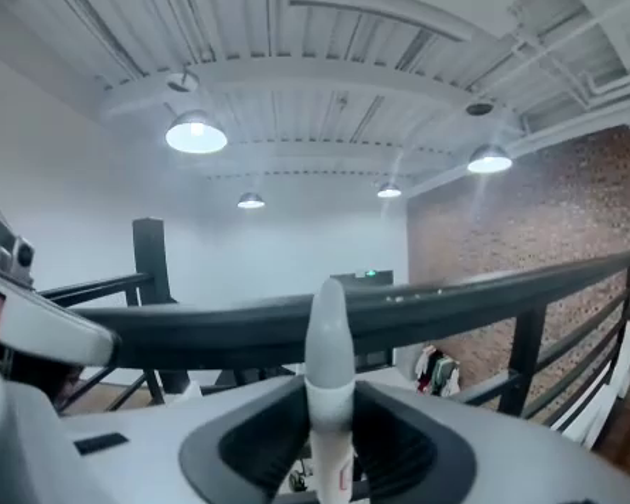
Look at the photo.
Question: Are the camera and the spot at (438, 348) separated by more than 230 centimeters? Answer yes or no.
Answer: yes

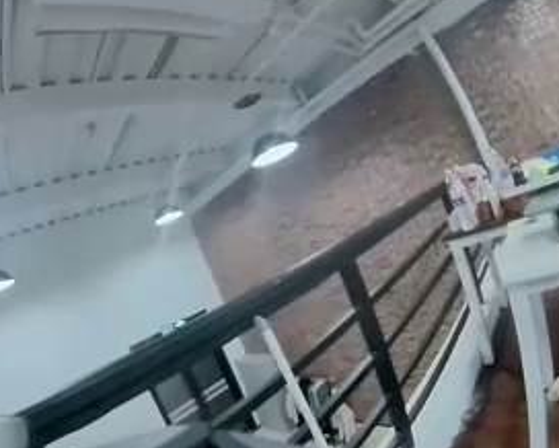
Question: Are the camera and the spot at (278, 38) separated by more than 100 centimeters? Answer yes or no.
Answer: yes

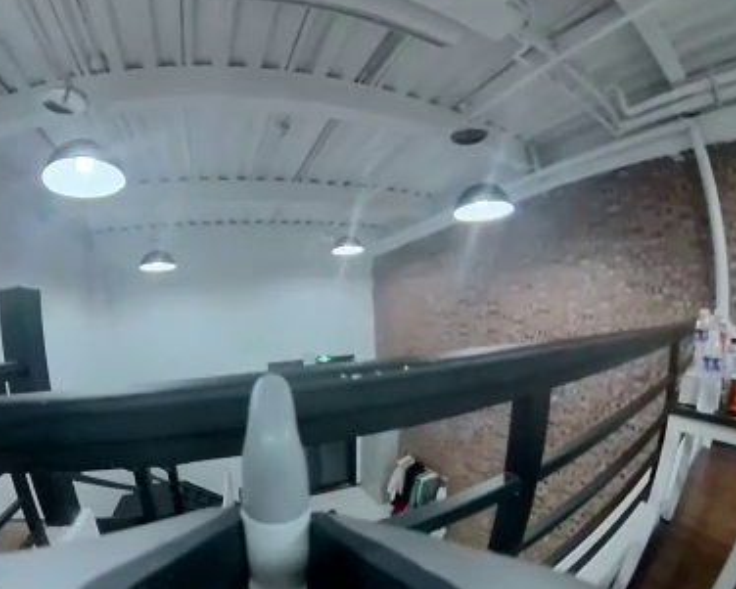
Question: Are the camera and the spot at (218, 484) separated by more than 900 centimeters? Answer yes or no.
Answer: no

